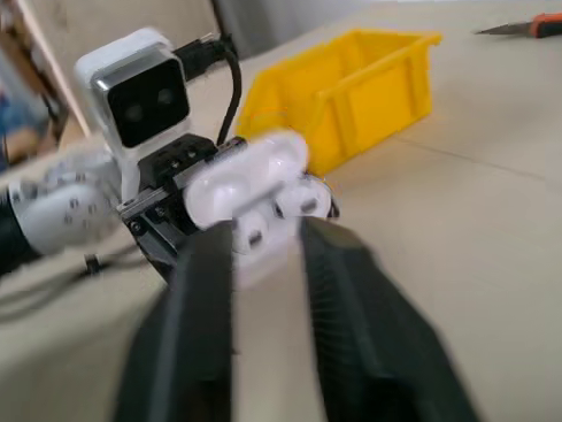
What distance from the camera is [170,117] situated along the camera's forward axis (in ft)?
0.776

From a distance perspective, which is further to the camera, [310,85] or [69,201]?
[310,85]

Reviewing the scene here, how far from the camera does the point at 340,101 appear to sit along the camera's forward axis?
0.393 m

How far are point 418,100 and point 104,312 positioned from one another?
339mm

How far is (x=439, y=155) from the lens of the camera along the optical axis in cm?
40.0

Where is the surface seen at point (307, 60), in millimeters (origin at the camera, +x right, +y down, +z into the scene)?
(28, -162, 486)

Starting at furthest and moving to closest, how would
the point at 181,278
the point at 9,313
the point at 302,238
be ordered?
the point at 9,313 > the point at 302,238 > the point at 181,278

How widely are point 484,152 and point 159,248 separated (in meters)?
0.294

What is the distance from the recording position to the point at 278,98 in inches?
18.88

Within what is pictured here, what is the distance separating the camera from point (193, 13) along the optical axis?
106.7cm

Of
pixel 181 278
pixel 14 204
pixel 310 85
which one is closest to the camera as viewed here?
pixel 181 278

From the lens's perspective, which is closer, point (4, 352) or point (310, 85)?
point (4, 352)

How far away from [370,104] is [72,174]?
262mm

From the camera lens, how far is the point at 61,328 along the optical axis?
33.0 centimetres

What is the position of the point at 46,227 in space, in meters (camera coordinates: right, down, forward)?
(-0.149, 0.010, 0.277)

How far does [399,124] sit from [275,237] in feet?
1.016

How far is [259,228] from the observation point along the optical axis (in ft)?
0.569

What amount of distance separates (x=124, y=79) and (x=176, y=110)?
0.037 meters

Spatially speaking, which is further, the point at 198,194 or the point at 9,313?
the point at 9,313

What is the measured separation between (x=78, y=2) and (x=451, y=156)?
2.890 feet

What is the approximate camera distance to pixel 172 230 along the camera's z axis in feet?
0.720

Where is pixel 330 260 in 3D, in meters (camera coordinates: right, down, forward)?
(0.008, 0.008, 0.078)

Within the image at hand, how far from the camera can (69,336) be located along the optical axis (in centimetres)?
32.1
